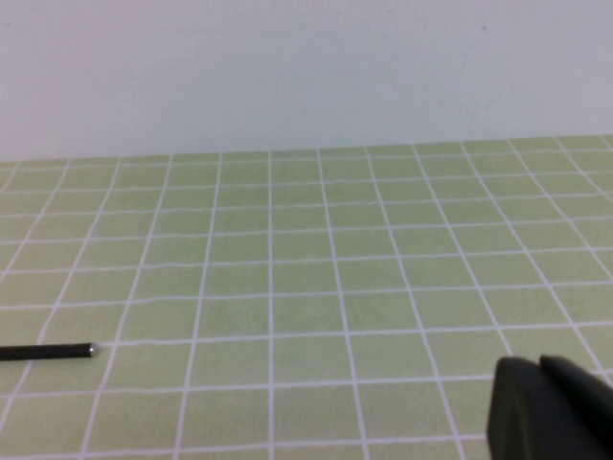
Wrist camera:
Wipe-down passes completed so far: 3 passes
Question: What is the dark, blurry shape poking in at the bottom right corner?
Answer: Probably part of the gripper

Question: Pick the nearer of the surface at (312, 386) and the surface at (517, 362).
Answer: The surface at (517, 362).

Question: How far does the camera sit from the pen at (48, 351), in mm? No need to be exact.
Answer: I'd estimate 346 millimeters.

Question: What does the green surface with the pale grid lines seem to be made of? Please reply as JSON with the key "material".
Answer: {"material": "ceramic tile"}

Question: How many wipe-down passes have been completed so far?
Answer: 3 passes

Question: Who is nearer to the camera, the surface at (593, 163) or the surface at (419, 277)?
Answer: The closer one is the surface at (419, 277).

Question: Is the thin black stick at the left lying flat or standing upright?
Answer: It is lying flat.

